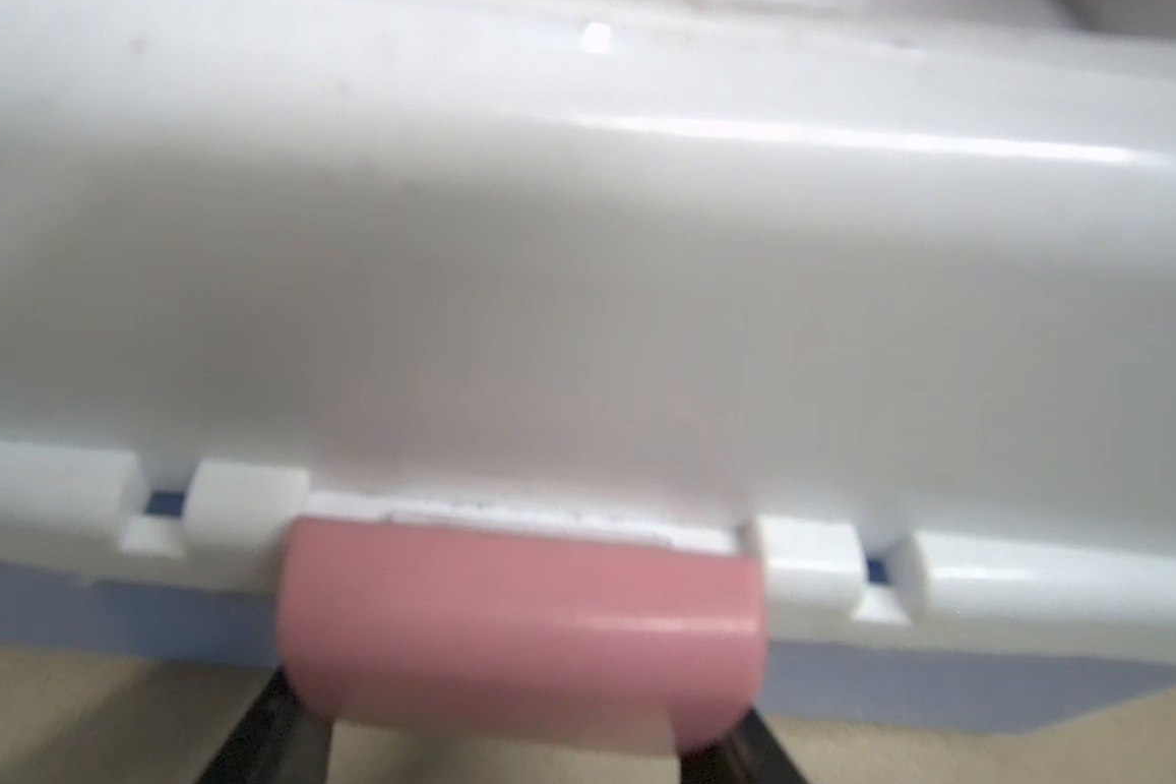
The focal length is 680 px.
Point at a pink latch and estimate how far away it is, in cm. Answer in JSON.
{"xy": [445, 629], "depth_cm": 6.7}
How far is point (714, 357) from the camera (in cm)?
6.0
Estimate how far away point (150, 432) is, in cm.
6.9
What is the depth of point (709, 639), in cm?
6.7
